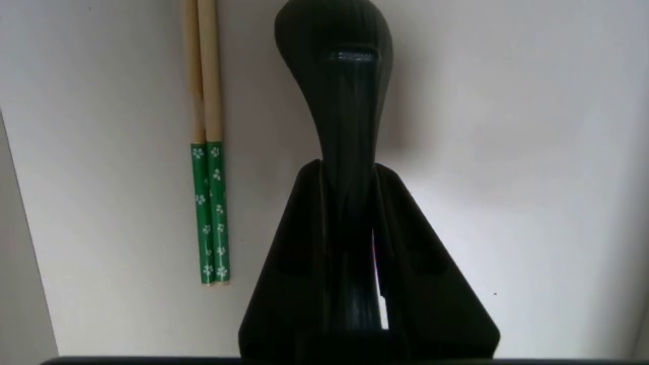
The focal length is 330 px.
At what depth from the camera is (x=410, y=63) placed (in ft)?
0.510

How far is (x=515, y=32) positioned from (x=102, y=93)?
0.653ft

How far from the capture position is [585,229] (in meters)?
0.182

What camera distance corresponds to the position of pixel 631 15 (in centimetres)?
14.6

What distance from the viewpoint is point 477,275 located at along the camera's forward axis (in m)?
0.191

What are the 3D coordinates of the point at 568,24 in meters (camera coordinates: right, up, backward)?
(0.111, 0.071, -0.148)

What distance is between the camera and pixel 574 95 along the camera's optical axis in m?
0.159

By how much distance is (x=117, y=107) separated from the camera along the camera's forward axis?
0.539 ft

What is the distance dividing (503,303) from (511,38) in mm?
147

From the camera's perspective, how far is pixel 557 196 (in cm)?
17.7

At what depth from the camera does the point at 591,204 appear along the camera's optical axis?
0.176m

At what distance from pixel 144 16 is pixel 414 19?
0.417 feet

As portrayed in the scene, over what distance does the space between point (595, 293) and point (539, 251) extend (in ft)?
0.143

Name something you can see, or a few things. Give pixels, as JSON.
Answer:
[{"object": "black spoon", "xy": [335, 61]}]

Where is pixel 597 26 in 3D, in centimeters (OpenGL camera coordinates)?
(12.4, 7.0, -14.8)
